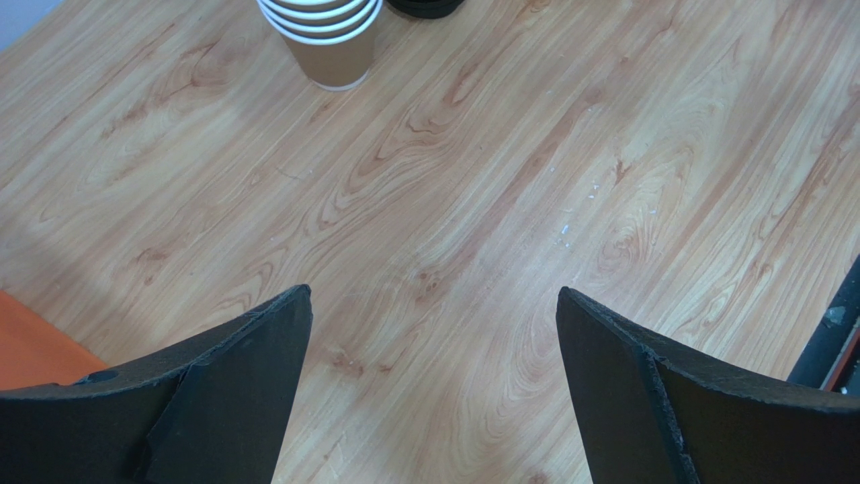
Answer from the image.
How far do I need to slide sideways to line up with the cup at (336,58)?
7.9 centimetres left.

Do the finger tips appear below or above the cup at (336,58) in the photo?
Below.

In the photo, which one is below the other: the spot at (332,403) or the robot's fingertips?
The spot at (332,403).

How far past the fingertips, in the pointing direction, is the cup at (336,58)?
24.7 centimetres.

